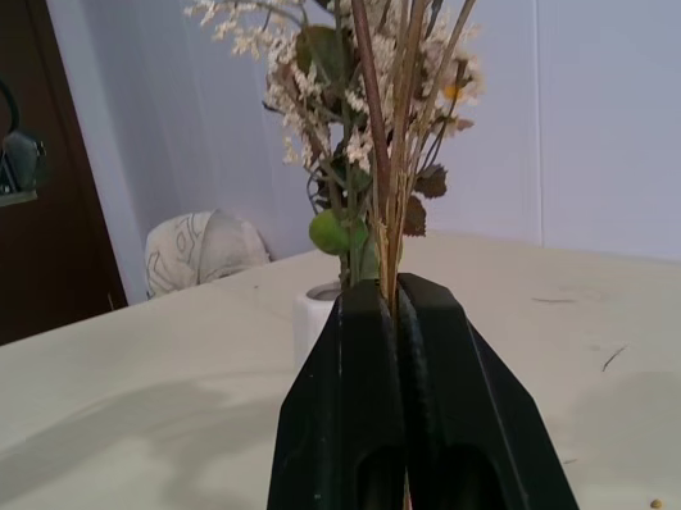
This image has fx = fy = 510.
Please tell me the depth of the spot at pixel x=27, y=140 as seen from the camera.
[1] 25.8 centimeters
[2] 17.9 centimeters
1
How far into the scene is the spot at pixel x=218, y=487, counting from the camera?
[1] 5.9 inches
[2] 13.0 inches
2
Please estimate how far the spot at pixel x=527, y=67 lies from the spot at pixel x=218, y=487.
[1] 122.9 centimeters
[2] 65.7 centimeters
2
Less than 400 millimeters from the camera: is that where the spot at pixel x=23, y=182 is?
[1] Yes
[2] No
1
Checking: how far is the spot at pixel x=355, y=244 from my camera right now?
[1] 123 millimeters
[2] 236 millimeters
2
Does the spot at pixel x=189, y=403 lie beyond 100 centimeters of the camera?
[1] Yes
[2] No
2
